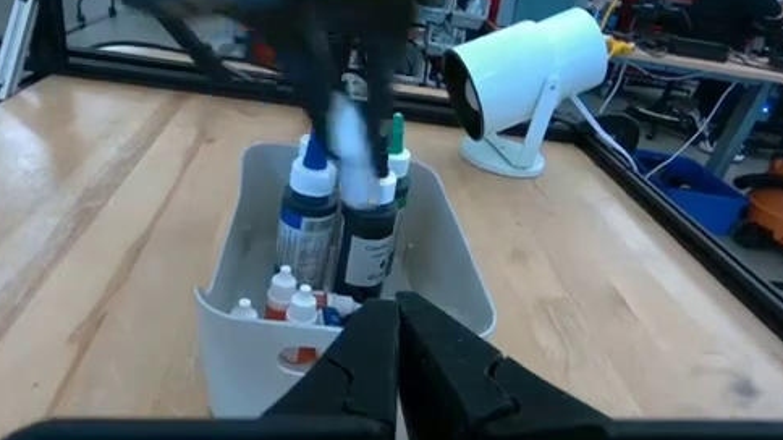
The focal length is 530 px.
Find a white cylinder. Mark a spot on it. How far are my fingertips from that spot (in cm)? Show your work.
Where the fingertips would meet: at (395, 310), depth ≈ 10.9 cm
White cylinder: at (533, 73), depth ≈ 54.4 cm
Forward = object depth − fingertip depth = 54.4 − 10.9 = 43.5 cm
Right of the fingertips ≈ 18.5 cm
Down from the fingertips ≈ -17.1 cm
Total distance = √(forward² + right² + down²) = √(43.5² + 18.5² + (-17.1)²) = 50.3 cm
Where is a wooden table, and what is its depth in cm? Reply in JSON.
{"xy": [36, 251], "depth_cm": 36.5}
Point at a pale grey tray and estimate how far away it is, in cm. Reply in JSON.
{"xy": [241, 343], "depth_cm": 22.7}
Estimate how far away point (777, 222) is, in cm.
239.2
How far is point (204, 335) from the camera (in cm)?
23.5
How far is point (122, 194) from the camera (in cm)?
44.6
